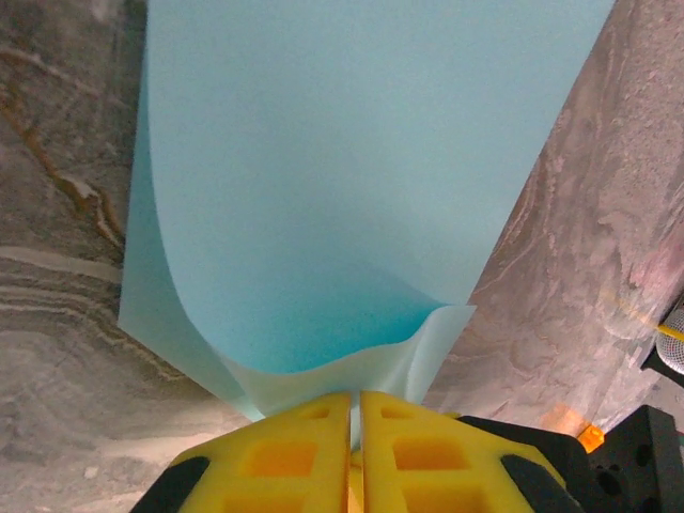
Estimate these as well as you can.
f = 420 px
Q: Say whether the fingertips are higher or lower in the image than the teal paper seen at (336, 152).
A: lower
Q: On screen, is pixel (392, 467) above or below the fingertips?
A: below
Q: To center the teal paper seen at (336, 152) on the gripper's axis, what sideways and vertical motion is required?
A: 0.003 m left; 0.056 m up
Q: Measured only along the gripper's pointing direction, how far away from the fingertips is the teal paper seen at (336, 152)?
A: 0.008 m
